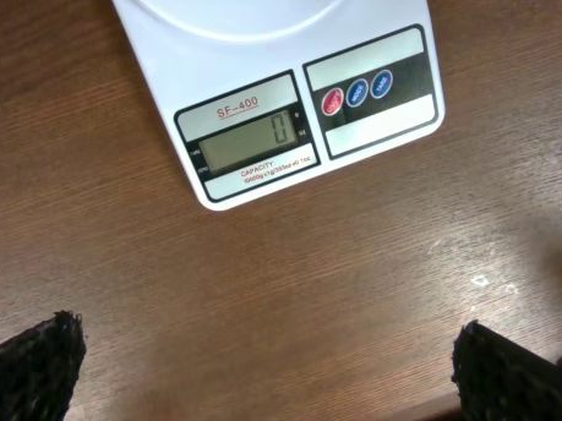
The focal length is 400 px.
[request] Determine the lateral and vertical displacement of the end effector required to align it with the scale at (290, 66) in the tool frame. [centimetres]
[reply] right 0.8 centimetres and up 4.4 centimetres
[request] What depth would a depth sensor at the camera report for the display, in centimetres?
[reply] 22.1 centimetres
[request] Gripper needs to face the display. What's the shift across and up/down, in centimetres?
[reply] left 0.7 centimetres and up 0.8 centimetres
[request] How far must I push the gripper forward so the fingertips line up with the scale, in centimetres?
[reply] 14.9 centimetres
